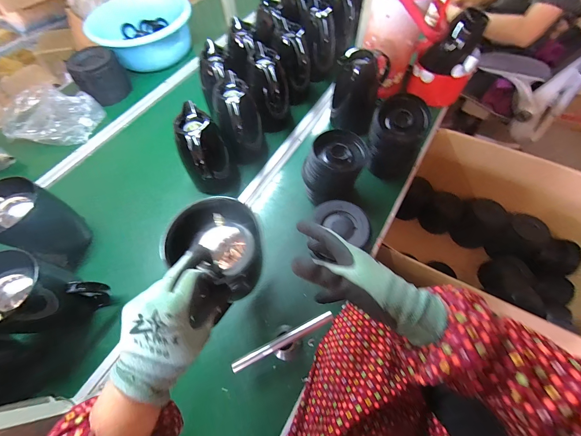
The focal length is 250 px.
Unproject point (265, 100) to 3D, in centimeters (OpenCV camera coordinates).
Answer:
(-7.2, -33.9, 73.3)

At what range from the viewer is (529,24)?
0.856 meters

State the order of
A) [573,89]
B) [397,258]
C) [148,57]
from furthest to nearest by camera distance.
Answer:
[573,89]
[148,57]
[397,258]

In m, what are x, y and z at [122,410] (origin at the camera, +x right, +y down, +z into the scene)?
(-0.160, 0.184, 0.243)

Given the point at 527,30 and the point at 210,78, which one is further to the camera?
the point at 527,30

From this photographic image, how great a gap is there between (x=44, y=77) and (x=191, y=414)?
163.5 centimetres

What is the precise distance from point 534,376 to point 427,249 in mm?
903

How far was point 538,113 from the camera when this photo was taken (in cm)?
106.2

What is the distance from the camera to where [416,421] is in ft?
1.274

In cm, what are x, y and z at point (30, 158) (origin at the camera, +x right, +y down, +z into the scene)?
(-87.0, -20.0, 85.0)

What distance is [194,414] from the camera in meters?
0.477

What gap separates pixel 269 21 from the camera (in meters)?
0.789

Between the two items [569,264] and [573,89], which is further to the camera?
[573,89]

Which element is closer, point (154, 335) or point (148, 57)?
point (154, 335)

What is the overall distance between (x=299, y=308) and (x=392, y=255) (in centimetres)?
27.0

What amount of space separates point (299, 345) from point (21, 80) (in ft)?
5.548

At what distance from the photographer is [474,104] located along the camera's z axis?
1.253m

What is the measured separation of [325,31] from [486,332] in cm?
85.9

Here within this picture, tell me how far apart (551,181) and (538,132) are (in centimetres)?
77.0

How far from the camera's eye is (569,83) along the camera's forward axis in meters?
1.060

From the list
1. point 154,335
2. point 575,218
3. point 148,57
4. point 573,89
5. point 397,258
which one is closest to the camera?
point 154,335

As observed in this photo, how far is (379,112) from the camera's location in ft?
1.966

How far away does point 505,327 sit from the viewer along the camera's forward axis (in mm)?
238
